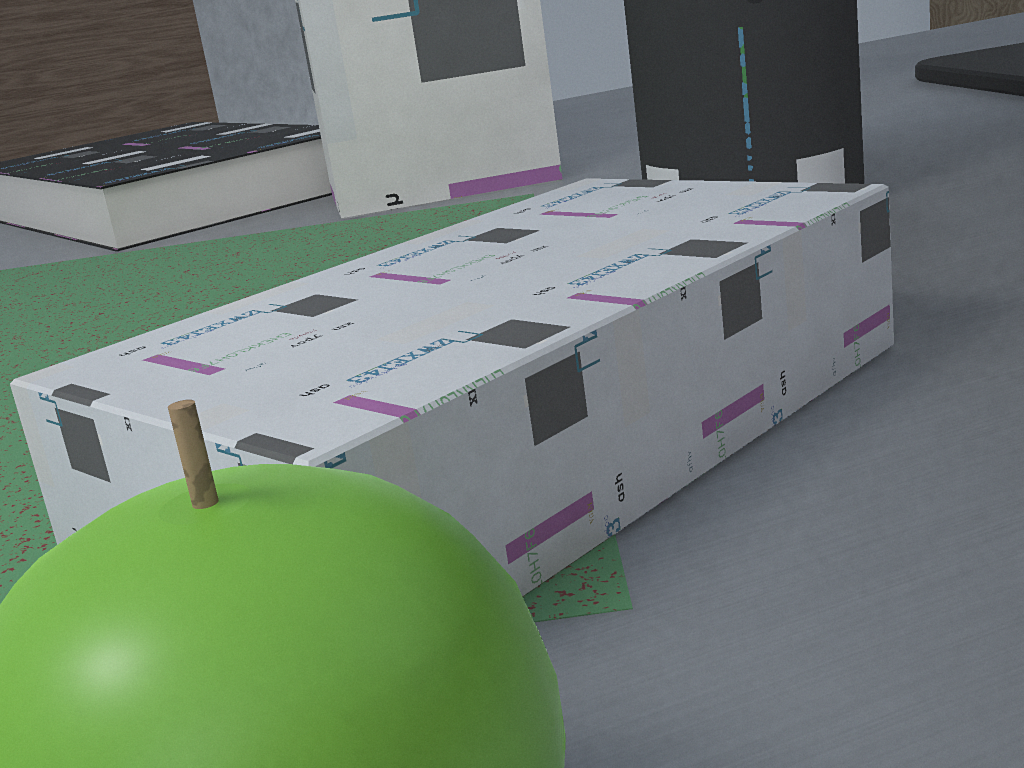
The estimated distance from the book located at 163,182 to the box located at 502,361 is 414 millimetres.
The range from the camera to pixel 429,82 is 541 millimetres.
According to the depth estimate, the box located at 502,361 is 195 millimetres from the camera.
